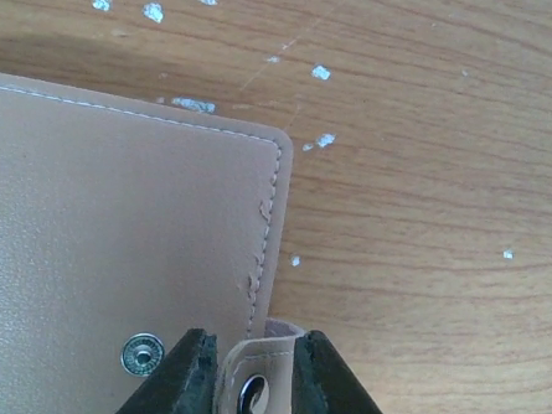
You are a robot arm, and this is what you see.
camera depth of the surface at x=264, y=202 (millimetres) ... 108
depth separation the surface at x=231, y=255 to the surface at x=387, y=288 (millimetres) ... 30
the surface at x=259, y=366 z distance from camera (millimetres) ... 95
